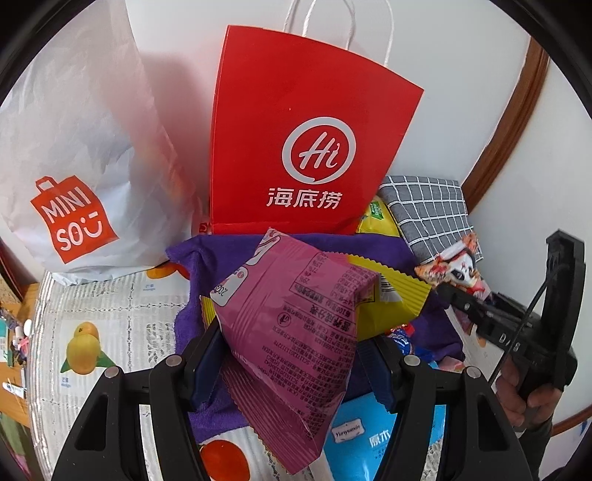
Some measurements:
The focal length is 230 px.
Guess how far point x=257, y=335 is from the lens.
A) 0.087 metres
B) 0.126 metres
A)
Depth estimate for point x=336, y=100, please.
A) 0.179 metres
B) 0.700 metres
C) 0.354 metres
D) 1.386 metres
A)
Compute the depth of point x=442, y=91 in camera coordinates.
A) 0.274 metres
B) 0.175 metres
A)
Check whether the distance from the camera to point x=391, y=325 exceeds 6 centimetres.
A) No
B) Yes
B)
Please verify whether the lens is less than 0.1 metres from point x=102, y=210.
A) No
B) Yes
A)
